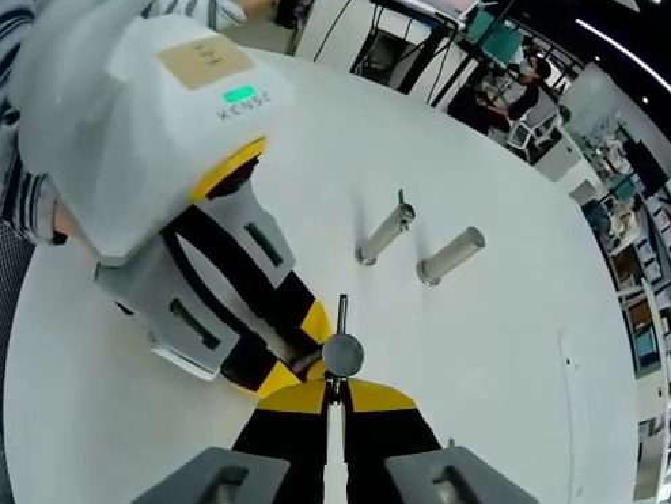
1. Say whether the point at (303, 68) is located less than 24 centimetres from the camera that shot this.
No
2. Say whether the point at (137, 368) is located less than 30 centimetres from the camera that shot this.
Yes
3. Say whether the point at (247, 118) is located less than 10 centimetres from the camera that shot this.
Yes
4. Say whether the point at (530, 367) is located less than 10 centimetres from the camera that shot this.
No
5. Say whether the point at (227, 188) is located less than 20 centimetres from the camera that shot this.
Yes
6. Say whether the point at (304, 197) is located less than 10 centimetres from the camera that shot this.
No
